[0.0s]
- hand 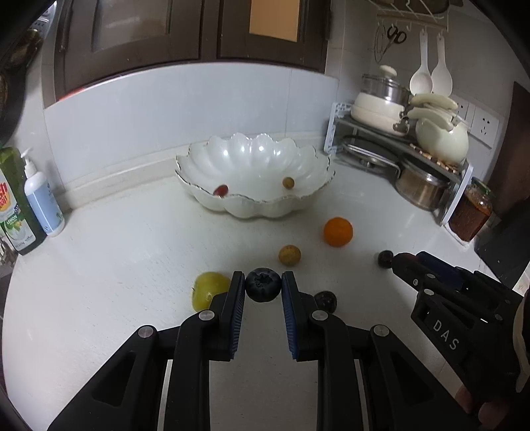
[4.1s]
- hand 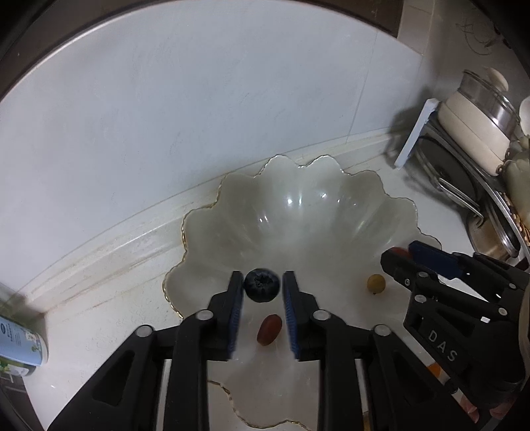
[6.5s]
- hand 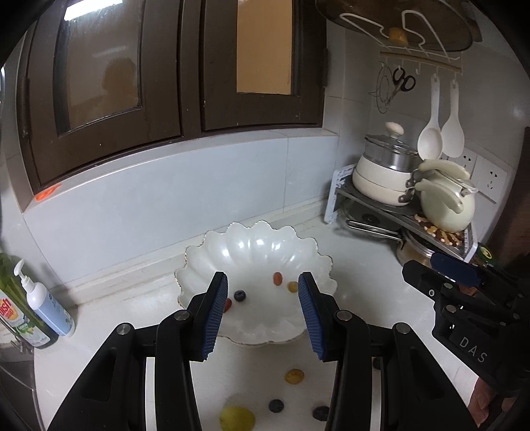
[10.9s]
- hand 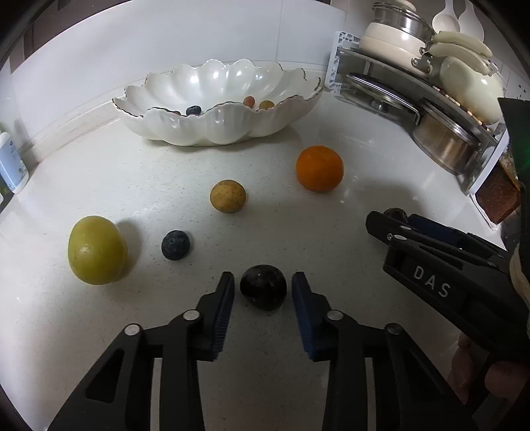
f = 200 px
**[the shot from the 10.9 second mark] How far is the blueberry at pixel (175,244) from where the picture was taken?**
129mm

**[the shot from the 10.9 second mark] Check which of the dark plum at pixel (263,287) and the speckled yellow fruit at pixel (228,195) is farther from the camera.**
the speckled yellow fruit

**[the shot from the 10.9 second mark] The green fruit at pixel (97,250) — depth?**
94mm

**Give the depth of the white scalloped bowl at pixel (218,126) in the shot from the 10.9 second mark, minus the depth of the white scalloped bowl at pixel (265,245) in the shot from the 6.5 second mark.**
-292mm

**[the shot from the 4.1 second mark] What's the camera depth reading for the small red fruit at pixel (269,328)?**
173mm

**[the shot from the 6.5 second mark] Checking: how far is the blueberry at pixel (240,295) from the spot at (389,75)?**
630mm

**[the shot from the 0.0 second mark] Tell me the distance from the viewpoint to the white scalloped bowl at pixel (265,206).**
265mm

